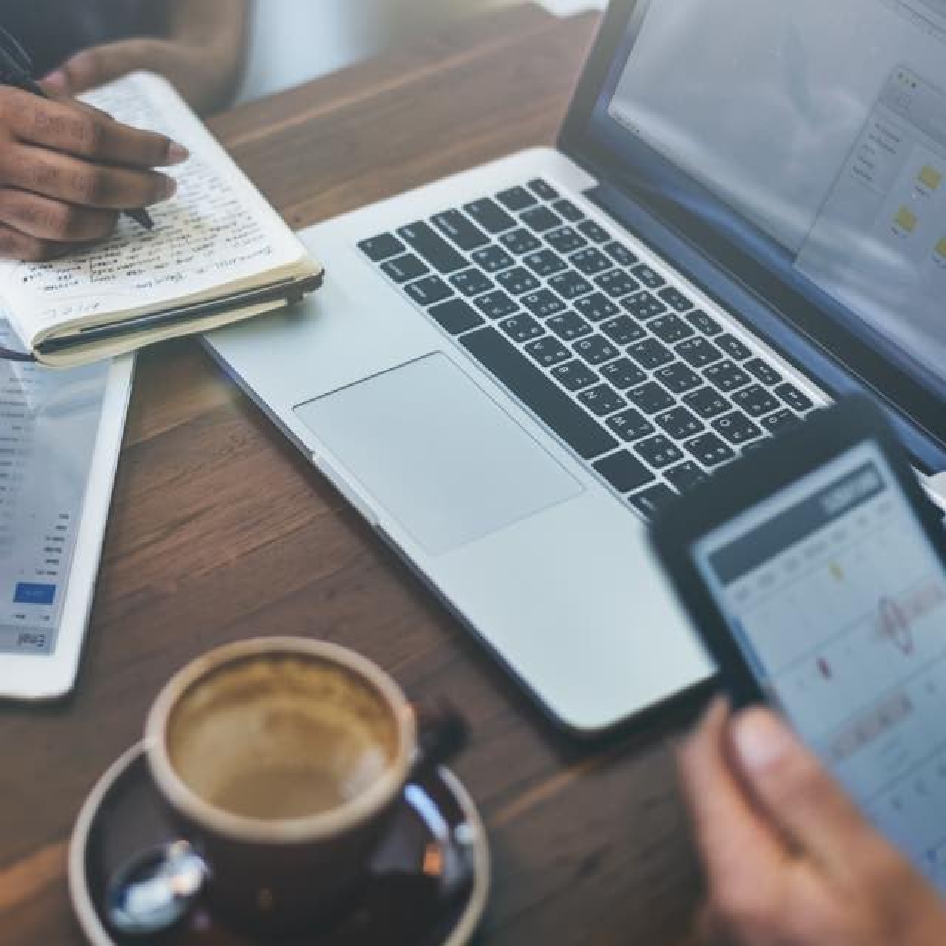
Prompt: will need to grip the brown ceramic mug, how wide is it
In cm, please.
Response: 8.5 cm

Prompt: Tell me the distance from the camera to the brown ceramic mug. In cm, please.
Response: 71.0 cm

Prompt: Estimate the camera's range to the laptop keyboard. In cm, please.
Response: 95.1 cm

